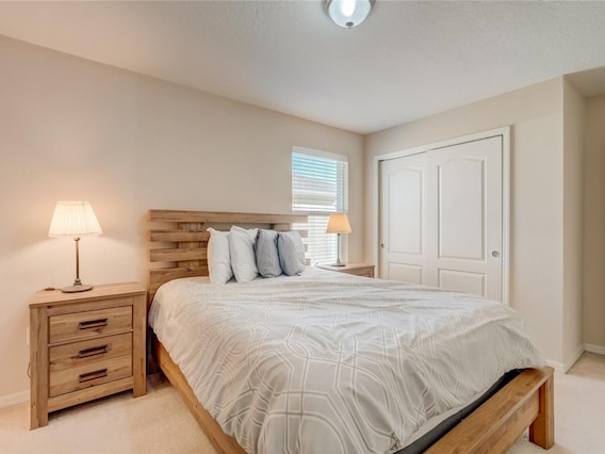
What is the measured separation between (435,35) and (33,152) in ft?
9.38

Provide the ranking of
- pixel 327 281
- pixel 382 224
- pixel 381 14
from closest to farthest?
pixel 381 14 → pixel 327 281 → pixel 382 224

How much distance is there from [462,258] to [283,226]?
193 cm

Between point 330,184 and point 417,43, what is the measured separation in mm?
2065

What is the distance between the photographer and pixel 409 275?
3820mm

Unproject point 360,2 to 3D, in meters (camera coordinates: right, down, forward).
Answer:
(0.32, -1.23, 1.72)

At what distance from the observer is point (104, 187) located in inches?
97.6

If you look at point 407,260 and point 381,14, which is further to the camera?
point 407,260

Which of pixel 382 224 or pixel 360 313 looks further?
pixel 382 224

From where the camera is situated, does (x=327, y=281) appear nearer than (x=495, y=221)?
Yes

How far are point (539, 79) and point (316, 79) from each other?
6.26ft

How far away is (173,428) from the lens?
1859mm

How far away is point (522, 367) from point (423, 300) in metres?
0.58

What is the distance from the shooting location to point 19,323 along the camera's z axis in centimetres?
219

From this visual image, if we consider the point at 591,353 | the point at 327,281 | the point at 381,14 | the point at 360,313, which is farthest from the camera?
the point at 591,353

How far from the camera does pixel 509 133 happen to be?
9.56 feet

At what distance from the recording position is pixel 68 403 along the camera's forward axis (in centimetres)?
197

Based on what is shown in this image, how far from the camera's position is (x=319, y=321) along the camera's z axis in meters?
1.41

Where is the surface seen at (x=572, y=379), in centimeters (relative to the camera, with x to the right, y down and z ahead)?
(214, 121, 246)

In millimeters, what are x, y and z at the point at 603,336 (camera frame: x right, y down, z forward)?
(2878, 1045, 2956)

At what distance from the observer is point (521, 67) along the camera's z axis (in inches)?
97.0

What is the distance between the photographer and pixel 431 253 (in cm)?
356

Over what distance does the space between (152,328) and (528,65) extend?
357 cm
